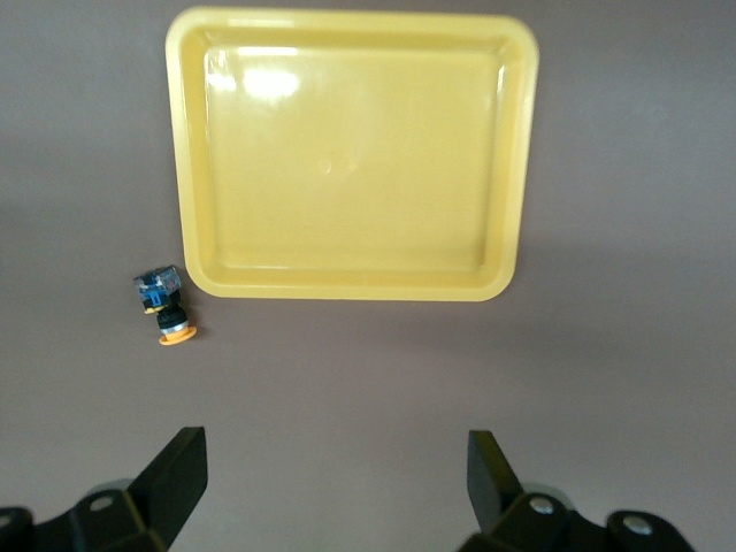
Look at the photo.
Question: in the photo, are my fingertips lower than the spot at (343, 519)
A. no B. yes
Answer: A.

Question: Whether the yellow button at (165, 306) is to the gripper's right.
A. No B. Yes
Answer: A.

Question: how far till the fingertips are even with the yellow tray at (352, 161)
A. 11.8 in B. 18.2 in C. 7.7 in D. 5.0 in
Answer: A.

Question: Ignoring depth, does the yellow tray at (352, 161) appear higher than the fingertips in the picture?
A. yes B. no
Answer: A.

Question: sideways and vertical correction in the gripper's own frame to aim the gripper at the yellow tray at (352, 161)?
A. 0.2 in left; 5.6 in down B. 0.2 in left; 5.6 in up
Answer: B.

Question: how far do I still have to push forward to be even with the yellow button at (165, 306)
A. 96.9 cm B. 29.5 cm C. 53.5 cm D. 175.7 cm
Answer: B.

